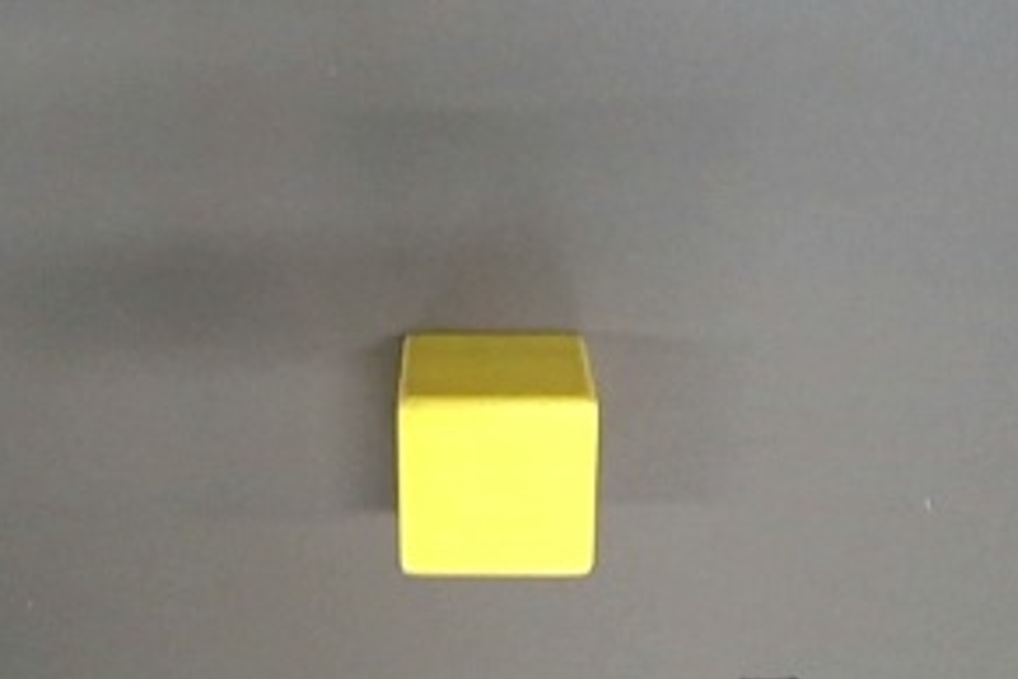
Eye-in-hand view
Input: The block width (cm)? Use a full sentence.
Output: To grasp the block, the gripper must open about 5.1 cm.
